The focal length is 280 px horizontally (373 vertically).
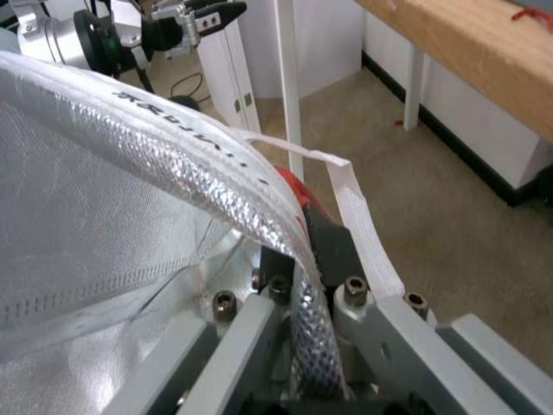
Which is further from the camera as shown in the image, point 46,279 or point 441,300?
point 441,300

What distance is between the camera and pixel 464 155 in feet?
3.307

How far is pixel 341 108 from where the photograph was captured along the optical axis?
1.326 metres

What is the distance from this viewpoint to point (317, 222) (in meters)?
0.128

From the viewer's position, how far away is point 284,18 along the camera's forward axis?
77.9 cm

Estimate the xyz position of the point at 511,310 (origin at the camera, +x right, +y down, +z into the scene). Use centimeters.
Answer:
(62.3, 20.1, 73.4)

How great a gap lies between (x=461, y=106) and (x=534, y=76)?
1.011 meters

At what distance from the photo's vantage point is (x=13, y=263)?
0.144 m

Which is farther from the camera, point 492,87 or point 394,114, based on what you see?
point 394,114

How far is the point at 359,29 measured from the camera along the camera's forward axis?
1.350 metres

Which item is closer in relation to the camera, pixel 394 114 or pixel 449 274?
pixel 449 274

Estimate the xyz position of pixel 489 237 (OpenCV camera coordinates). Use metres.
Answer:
(0.656, 0.064, 0.850)

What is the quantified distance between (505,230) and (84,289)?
106.8cm

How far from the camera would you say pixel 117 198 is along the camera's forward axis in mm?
161

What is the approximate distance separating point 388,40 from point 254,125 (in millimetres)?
667

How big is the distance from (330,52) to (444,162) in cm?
66.6

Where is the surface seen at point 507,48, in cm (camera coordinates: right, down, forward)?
(12.0, -6.3, 14.2)

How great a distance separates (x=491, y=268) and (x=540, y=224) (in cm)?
20.5

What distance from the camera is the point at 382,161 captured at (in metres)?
1.102

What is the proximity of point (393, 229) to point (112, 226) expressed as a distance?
0.915 m

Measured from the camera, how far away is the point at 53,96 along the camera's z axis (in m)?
0.102

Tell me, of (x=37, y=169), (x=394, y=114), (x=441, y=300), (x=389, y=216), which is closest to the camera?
(x=37, y=169)

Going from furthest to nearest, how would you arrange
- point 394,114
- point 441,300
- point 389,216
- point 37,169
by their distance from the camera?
1. point 394,114
2. point 389,216
3. point 441,300
4. point 37,169
